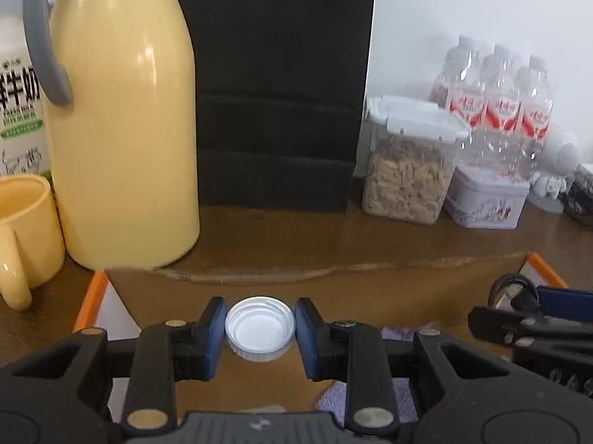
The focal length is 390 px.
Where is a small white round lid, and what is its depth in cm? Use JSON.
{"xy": [261, 329], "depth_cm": 13.0}
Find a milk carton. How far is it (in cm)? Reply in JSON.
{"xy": [12, 95], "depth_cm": 33.2}
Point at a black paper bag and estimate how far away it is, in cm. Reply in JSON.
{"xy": [275, 74], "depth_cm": 38.5}
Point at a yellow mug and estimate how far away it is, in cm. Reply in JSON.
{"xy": [12, 234], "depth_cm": 25.4}
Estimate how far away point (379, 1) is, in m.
0.433
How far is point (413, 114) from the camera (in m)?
0.396
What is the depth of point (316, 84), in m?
0.384
